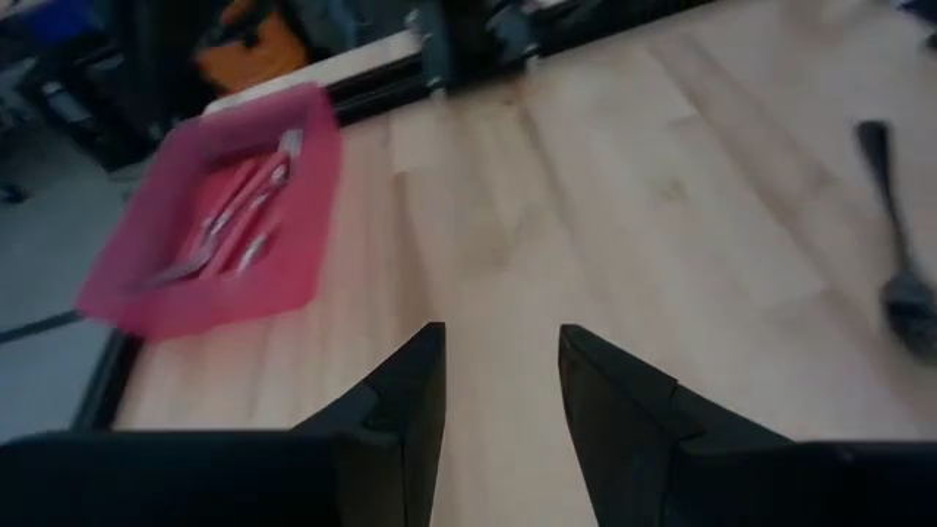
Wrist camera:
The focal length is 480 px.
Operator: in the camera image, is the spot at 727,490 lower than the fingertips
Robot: yes
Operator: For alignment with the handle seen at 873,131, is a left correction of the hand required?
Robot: no
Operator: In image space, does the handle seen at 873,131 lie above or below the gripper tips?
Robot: above
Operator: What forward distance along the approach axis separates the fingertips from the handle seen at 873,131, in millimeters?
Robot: around 261mm
